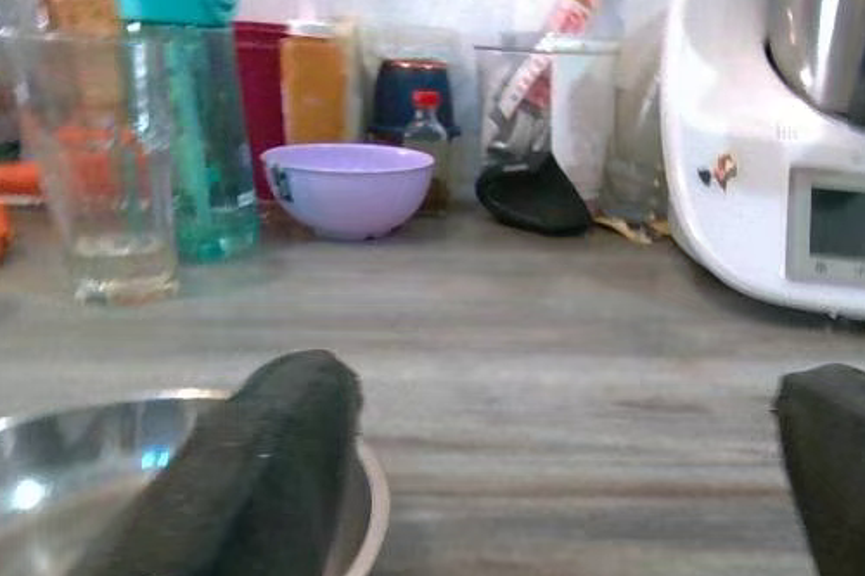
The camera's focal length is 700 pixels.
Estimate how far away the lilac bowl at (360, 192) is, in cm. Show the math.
True size ~ 11.7 cm
Endpoints: (274, 192), (424, 192)
Size in the image = 424 - 274 = 150 px
Distance = focal length * true size / size in the image = 700 * 11.7 / 150 = 54.6 cm
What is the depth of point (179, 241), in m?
0.47
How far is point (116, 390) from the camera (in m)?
0.32
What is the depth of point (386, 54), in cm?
65.8
